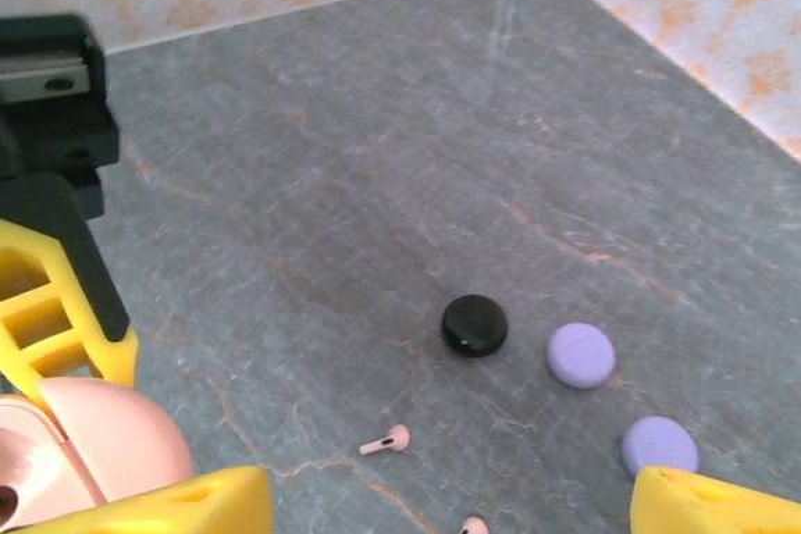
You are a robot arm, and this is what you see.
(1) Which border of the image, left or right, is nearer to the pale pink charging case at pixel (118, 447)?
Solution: Left
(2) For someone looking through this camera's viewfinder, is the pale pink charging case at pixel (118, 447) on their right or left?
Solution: Left
